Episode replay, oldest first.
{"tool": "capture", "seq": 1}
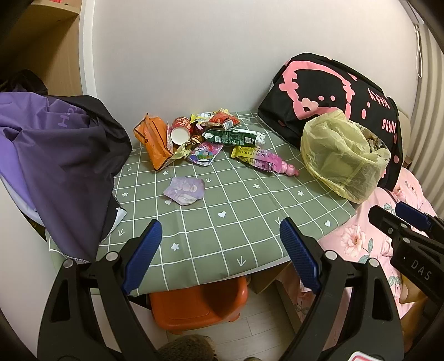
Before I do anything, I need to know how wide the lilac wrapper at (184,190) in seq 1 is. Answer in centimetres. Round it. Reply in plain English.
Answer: Something like 8 cm.
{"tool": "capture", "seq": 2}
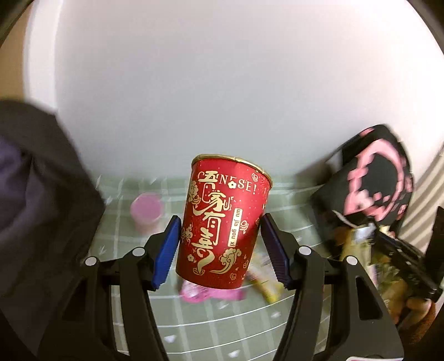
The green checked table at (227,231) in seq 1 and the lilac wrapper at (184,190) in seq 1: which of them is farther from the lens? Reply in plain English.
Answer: Farther: the lilac wrapper
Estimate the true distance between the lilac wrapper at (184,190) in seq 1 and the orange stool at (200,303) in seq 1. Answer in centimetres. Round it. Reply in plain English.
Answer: About 54 cm apart.
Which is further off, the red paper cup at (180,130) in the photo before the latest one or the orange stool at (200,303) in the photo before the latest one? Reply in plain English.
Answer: The orange stool sits farther back.
